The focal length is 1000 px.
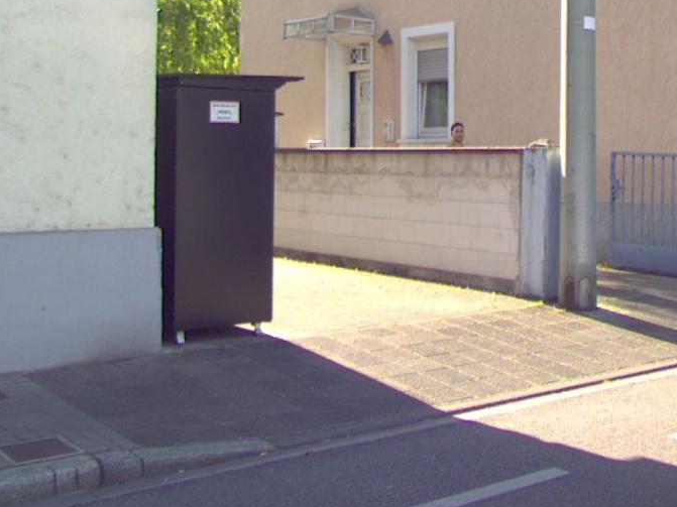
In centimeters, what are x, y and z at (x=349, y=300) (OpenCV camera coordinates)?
(12, 42, 955)

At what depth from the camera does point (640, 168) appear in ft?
42.6

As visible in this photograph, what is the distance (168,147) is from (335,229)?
522 centimetres

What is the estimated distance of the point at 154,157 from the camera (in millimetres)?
7292

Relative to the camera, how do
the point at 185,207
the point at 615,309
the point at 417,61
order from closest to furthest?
the point at 185,207
the point at 615,309
the point at 417,61

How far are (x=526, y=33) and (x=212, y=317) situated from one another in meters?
8.42

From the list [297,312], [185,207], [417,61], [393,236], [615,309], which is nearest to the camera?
[185,207]

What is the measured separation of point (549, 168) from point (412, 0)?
7.46 m

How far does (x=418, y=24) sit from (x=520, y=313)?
8.45 m

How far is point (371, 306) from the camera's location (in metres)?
9.11

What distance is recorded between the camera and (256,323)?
813 cm

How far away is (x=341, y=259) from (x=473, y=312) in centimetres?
387

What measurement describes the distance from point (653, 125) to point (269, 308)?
20.7ft

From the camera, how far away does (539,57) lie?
14.2m

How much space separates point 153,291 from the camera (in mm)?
7323

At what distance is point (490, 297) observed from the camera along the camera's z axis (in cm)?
967

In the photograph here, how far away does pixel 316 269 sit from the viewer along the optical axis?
1179 centimetres

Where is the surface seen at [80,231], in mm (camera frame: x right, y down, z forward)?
(-1745, -151, 6951)

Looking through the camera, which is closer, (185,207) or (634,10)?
(185,207)

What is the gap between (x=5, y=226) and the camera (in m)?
6.73

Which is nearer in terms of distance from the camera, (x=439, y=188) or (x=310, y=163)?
(x=439, y=188)

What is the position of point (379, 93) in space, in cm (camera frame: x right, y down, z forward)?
(72, -269, 1727)

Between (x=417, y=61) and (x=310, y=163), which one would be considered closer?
(x=310, y=163)
